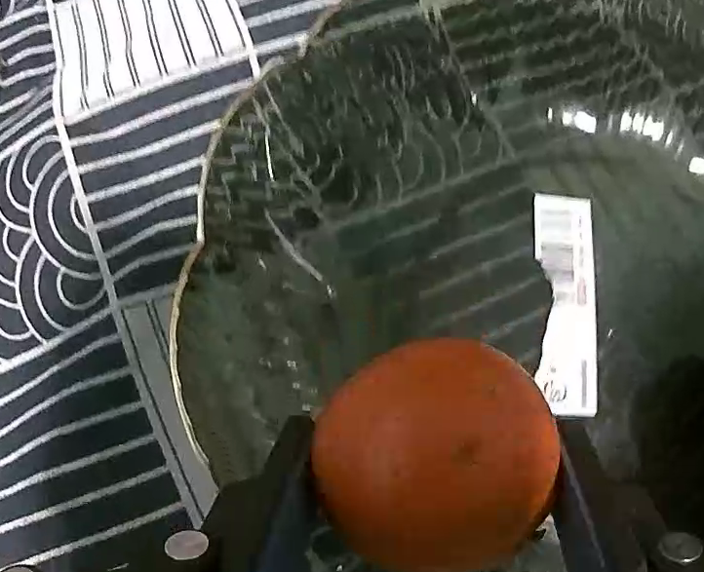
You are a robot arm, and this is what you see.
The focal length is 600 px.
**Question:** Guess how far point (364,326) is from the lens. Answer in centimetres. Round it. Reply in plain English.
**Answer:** In camera coordinates, point (364,326) has a depth of 18 centimetres.

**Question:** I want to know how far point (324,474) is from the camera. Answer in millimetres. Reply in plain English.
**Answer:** The distance from the camera to point (324,474) is 100 millimetres.

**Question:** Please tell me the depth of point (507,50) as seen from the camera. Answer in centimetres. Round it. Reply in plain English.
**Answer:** Point (507,50) lies at roughly 20 centimetres from the camera.

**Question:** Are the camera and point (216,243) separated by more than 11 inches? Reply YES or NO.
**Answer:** NO.

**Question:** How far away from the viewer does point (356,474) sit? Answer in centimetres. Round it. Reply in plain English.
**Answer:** The camera sees point (356,474) at a depth of 9 centimetres.

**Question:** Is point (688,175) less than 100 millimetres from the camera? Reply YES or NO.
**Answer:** NO.

